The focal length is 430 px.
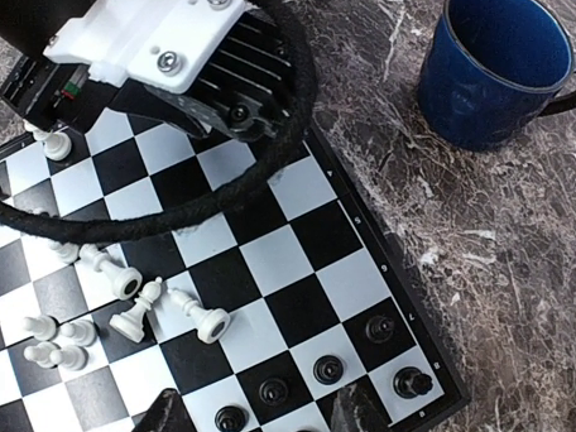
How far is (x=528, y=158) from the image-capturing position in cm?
28.4

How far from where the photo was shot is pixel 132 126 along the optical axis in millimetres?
266

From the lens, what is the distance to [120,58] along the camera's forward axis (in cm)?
11.6

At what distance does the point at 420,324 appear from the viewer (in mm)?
229

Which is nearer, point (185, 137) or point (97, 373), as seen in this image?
point (97, 373)

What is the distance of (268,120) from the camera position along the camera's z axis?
123 mm

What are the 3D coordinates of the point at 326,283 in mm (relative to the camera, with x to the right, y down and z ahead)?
(21, 37, 237)

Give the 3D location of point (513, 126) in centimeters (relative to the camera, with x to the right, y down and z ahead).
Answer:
(14.1, -5.3, 24.2)

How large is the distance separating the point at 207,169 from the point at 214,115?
0.447 ft

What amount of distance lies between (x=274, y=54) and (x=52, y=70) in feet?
0.287

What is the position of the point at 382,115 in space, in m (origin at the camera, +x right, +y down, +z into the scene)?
(0.066, -0.069, 0.292)

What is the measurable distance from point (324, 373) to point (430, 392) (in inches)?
2.39

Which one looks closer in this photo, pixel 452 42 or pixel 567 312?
pixel 452 42

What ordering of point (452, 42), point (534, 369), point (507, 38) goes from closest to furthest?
1. point (452, 42)
2. point (534, 369)
3. point (507, 38)

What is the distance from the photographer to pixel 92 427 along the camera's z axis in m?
0.205

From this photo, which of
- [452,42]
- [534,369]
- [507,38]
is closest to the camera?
[452,42]

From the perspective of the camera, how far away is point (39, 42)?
5.31 inches

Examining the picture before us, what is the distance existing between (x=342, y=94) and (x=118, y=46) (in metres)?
0.205

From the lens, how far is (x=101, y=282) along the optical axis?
23.2 centimetres

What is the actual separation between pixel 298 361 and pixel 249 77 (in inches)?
6.15

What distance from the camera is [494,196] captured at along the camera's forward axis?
27.3 centimetres

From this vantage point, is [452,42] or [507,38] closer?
[452,42]

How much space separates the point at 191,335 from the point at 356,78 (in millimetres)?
208
